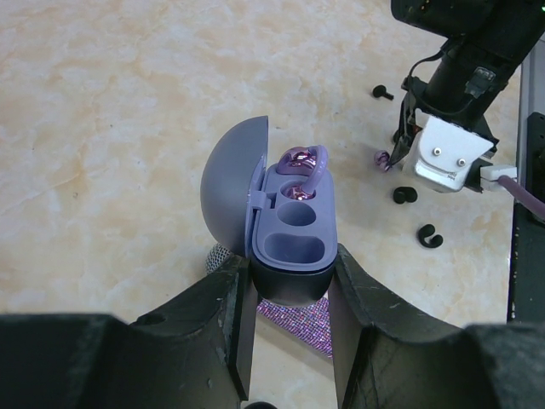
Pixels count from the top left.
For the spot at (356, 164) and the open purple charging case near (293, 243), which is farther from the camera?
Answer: the spot at (356, 164)
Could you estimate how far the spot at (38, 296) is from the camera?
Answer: about 30.6 centimetres
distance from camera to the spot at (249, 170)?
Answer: about 11.4 centimetres
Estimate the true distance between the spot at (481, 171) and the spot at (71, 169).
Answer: about 36.0 centimetres
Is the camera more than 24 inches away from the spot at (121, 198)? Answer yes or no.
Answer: no
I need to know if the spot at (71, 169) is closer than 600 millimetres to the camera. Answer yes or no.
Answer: yes
